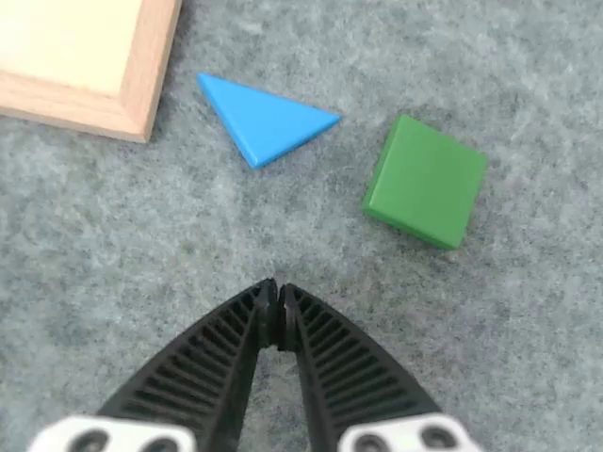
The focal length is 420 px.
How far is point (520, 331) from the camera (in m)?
0.154
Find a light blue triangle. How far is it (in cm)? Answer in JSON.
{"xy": [265, 123], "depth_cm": 13.5}
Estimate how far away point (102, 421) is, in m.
0.071
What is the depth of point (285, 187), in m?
0.143
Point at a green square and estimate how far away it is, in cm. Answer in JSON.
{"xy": [426, 182], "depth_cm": 14.3}
